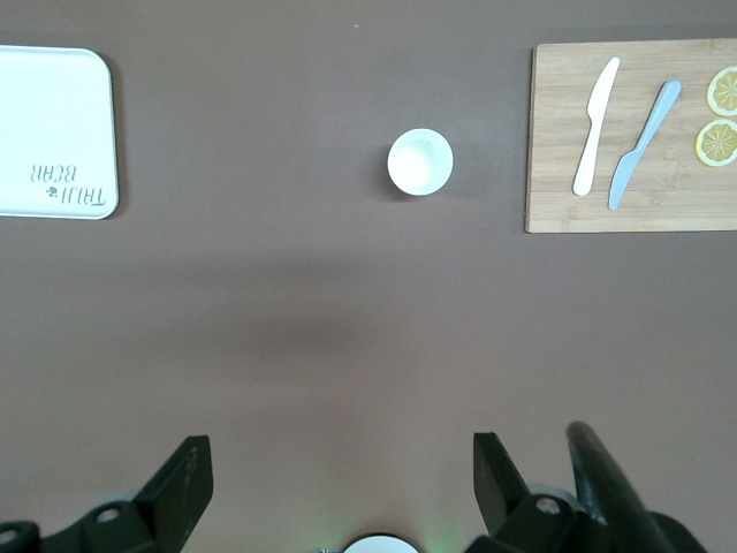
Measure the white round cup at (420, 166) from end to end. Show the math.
Real size ~ 7.8 cm
Edges: (420, 129), (420, 195)
Apparent size = 195 - 129 = 66 px
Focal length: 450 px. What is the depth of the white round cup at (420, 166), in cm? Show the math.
Distance = focal length * real size / apparent size = 450 * 7.8 / 66 = 53.2 cm
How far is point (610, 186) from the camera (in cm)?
58.6
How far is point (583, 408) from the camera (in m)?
0.653
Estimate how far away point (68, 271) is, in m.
0.637
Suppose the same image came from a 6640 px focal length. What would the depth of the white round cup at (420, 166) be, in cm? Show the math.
Distance = focal length * real size / apparent size = 6640 * 7.8 / 66 = 784.7 cm
